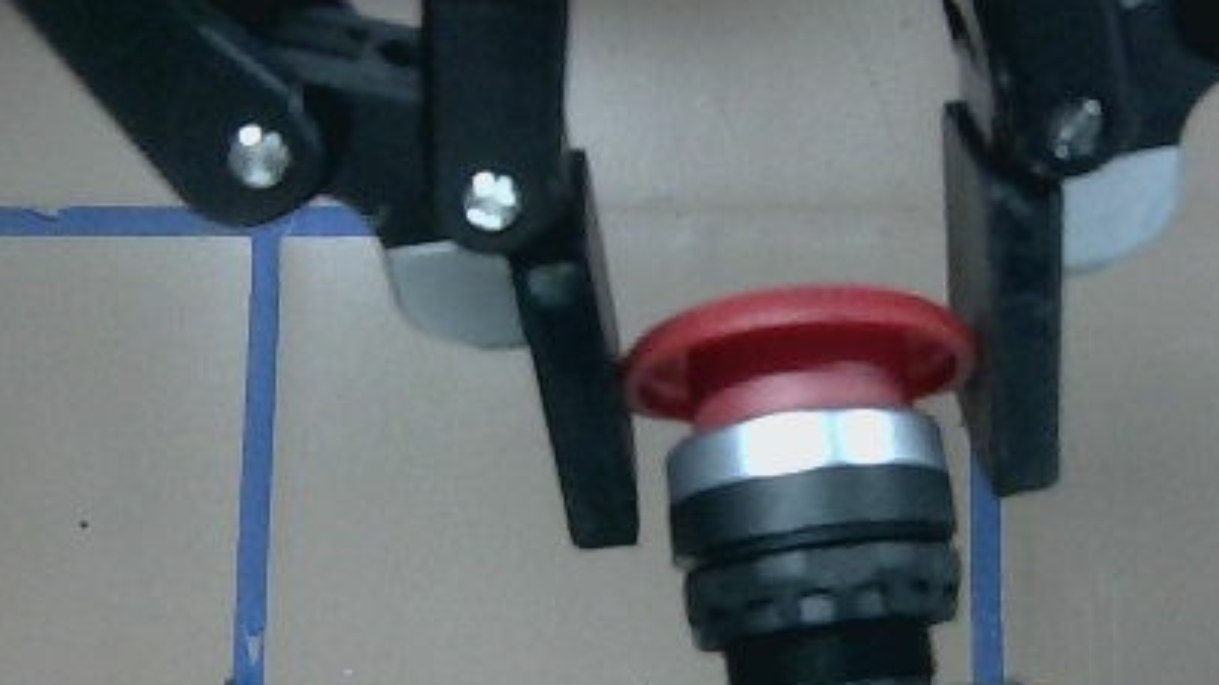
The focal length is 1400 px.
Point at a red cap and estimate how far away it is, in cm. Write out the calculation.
Location: (744, 356)
Edges: (626, 373), (969, 331)
Apparent size = √((969 − 626)² + (373 − 331)²) = 346 px
Actual size ≈ 3.8 cm
Depth = focal length × actual size / apparent size = 1400 × 3.8 / 346 = 15.4 cm
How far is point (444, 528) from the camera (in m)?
0.460
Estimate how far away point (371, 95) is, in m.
0.127
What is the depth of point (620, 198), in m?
0.471
